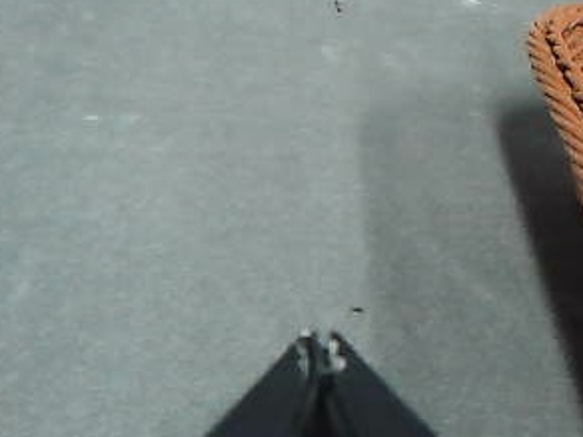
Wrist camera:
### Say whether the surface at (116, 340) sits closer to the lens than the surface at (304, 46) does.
yep

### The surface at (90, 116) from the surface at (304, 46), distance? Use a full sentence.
The actual distance between the surface at (90, 116) and the surface at (304, 46) is close to 118 millimetres.

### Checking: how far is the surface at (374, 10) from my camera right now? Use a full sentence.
Looking through the camera, the surface at (374, 10) is about 493 millimetres away.

